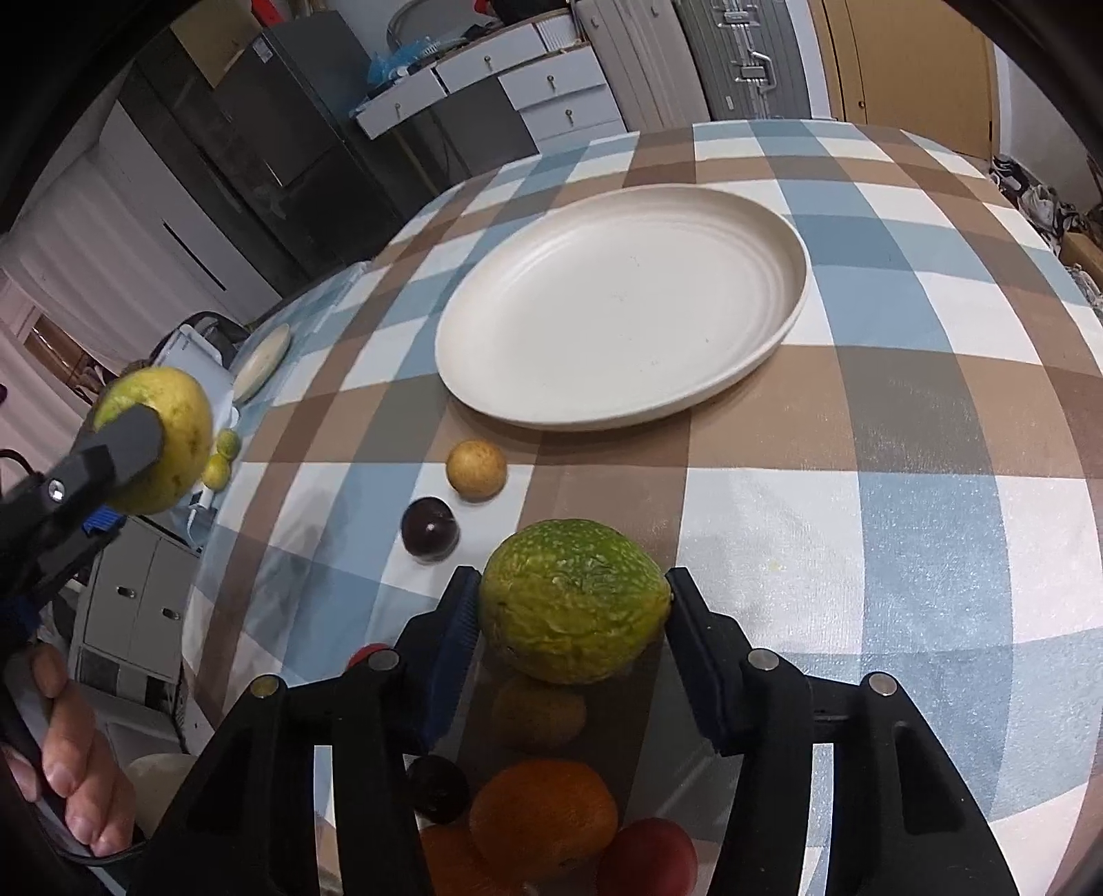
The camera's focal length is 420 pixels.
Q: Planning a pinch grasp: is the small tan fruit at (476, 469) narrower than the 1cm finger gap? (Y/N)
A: N
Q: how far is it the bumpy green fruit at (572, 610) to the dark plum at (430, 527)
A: 9.4cm
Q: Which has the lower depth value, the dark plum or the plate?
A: the dark plum
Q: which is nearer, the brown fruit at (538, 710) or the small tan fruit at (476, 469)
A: the brown fruit
